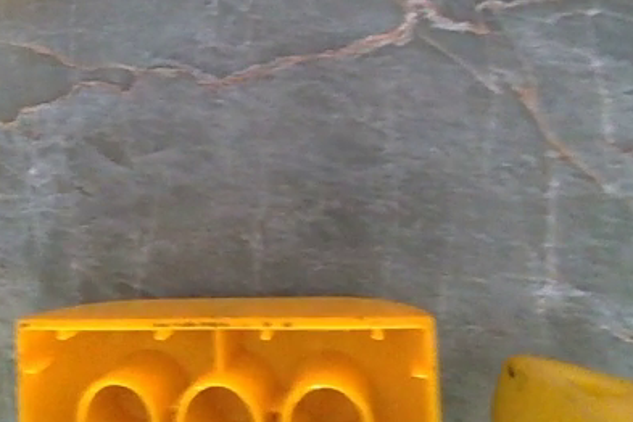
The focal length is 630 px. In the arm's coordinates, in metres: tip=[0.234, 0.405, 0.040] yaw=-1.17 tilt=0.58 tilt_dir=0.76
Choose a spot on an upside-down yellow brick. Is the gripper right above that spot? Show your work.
Upside-down yellow brick: pixel (227, 413)
Where the gripper would land: (239, 386)
Offset right in the image ~ -0.002 m
Offset up in the image ~ -0.004 m
Image right, in the arm's axes = (cos(yaw), sin(yaw)) = (cos(-1.17), sin(-1.17)) = (0.390, -0.921)
Image up, in the arm's axes = (-sin(yaw), cos(yaw)) = (0.921, 0.390)
Move = offset right * image right + offset up * image up = -0.002 * (0.390, -0.921) + (-0.004) * (0.921, 0.390) = (-0.004, 0.000) m
New position = tip + move = (0.234, 0.405) + (-0.004, 0.000) = (0.230, 0.405) m
Distance to move = sqrt((-0.004)**2 + 0.000**2) = 0.004 m
Lined up (within 0.02 m)? 0.004 < 0.02, so yes
